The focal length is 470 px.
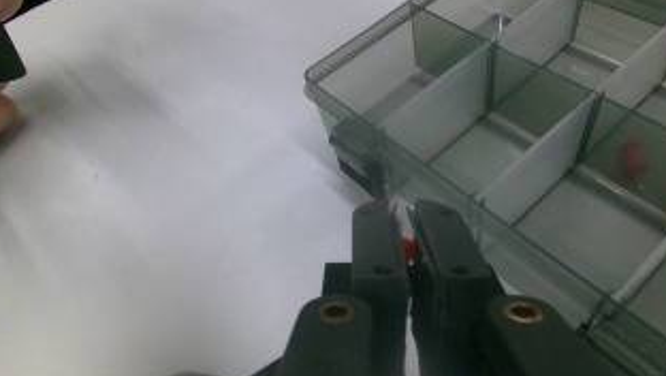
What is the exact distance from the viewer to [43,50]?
355 millimetres

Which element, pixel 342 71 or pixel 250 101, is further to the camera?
pixel 250 101

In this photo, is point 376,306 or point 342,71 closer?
point 376,306

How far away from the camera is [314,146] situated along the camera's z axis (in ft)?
0.77

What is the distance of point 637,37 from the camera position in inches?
8.44

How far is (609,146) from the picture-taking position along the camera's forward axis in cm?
17.2

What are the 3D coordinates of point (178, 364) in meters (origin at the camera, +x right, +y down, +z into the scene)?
(-0.061, 0.070, 0.184)

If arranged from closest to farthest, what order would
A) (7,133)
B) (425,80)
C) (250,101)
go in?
(425,80), (250,101), (7,133)

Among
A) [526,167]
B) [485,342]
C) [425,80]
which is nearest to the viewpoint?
[485,342]

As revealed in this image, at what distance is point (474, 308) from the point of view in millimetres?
73

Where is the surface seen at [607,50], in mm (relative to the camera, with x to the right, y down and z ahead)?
(137, -69, 225)

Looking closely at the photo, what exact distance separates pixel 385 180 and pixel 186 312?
10.0cm

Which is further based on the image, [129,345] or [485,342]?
[129,345]

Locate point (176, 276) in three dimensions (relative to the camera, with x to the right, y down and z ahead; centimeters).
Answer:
(-6.9, 4.0, 20.9)

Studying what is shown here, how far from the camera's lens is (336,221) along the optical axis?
20.5 centimetres

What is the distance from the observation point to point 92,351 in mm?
197

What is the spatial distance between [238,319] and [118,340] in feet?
0.17

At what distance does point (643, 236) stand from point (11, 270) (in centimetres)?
28.5

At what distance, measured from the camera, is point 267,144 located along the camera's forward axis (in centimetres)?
24.2

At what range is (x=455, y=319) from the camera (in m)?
0.07

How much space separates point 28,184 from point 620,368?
0.971 ft

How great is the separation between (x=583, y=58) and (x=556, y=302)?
5.65 inches

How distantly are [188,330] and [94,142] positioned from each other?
0.14 m
